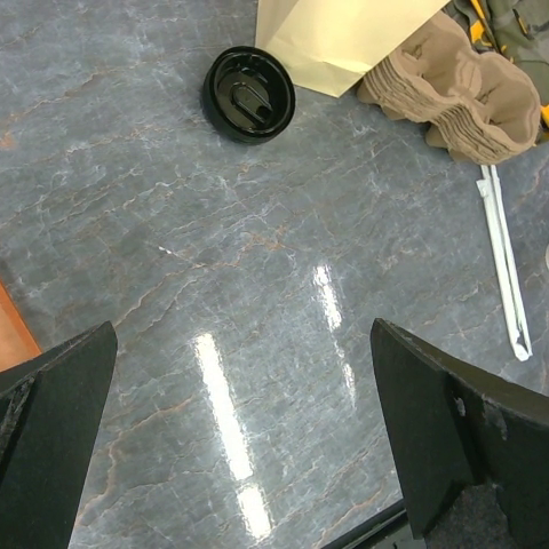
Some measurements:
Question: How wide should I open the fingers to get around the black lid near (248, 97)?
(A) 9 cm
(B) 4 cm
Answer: A

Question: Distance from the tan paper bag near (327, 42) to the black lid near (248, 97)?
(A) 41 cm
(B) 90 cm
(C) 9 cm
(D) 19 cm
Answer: C

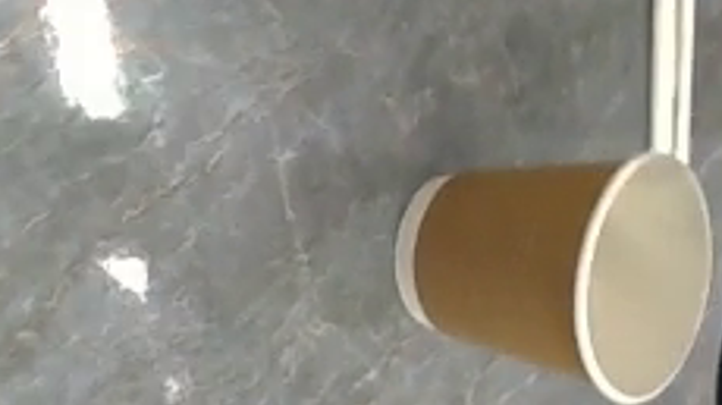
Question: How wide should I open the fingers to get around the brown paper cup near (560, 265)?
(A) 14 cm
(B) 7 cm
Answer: B

